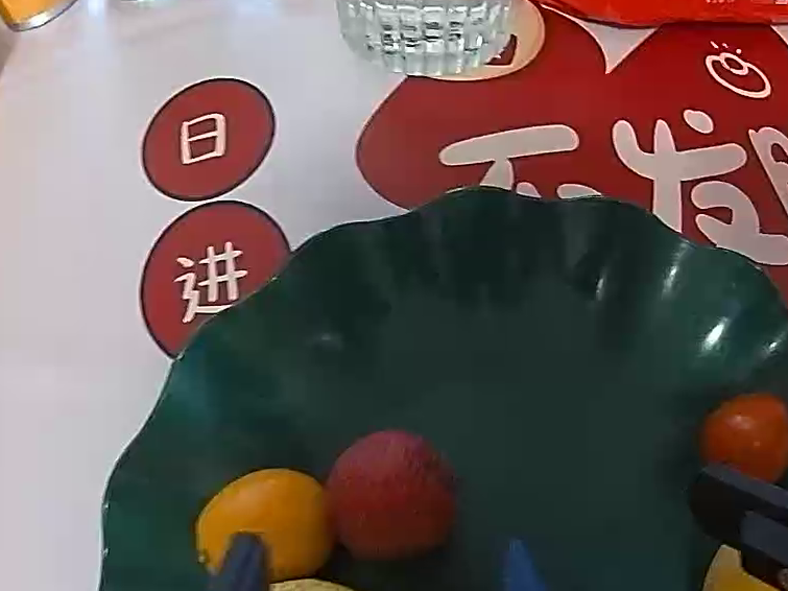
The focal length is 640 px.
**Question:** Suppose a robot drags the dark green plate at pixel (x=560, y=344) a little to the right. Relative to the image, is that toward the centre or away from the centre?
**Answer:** Away from the centre

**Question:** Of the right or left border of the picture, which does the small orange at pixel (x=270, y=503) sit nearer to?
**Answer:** Left

